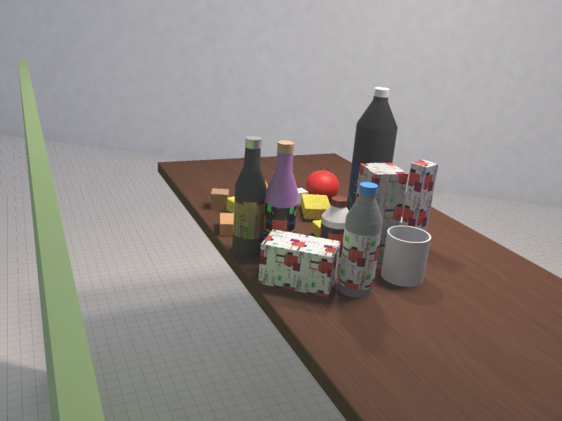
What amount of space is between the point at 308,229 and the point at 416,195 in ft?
0.82

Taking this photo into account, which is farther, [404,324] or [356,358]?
[404,324]

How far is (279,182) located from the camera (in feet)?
3.37

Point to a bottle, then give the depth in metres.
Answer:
[282,193], 1.028 metres

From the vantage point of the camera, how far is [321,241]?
1001mm

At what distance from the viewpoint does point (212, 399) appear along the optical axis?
169.3 cm

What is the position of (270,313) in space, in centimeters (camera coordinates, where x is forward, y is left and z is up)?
(94.1, 1.8, -17.3)

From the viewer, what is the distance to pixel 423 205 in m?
1.15

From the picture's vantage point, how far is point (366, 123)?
1186 millimetres

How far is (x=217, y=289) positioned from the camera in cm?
231.6

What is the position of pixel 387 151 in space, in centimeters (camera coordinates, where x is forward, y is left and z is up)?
(119.8, -22.6, 12.5)

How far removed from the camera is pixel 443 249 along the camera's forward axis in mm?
1199

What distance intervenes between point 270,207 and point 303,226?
23.1cm

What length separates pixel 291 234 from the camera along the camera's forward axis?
1.02 m

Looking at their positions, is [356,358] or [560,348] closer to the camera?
[356,358]

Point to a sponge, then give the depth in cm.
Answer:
[313, 206], 128.7 cm

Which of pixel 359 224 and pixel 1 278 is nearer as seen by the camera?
pixel 359 224

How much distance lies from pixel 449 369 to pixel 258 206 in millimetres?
448

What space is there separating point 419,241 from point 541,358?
0.30 m
